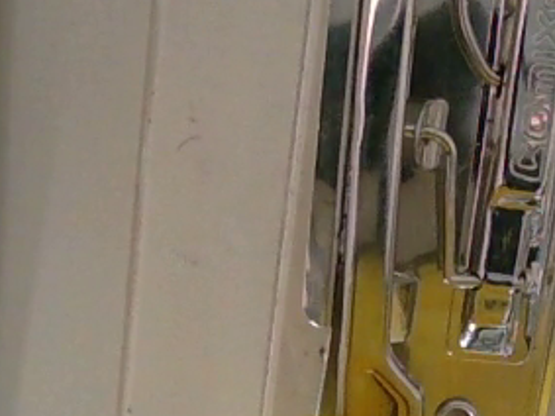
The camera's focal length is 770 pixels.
real distance the point at (6, 124) to the point at (112, 261): 2.2 cm
depth at the point at (6, 124): 10.2 cm
the point at (140, 124) depth (from camera): 10.0 cm
range to the point at (118, 393): 10.5 cm
